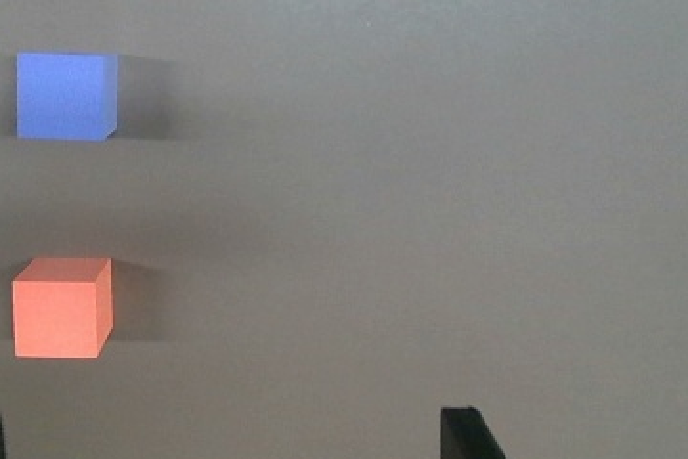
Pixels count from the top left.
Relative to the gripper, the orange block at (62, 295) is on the left.
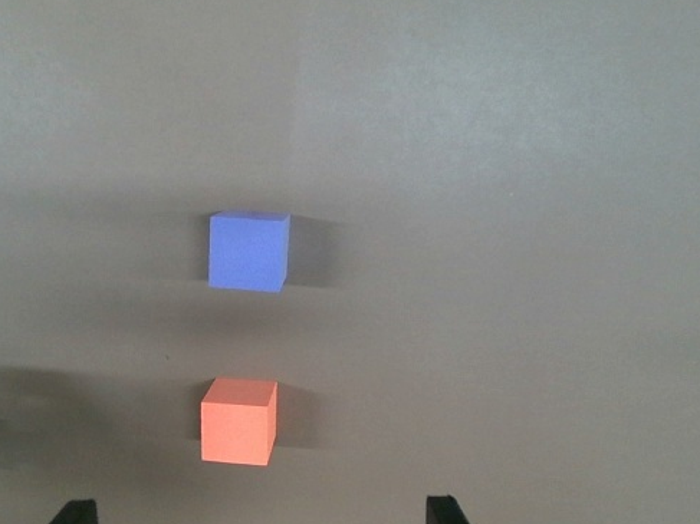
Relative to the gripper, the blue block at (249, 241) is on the left.
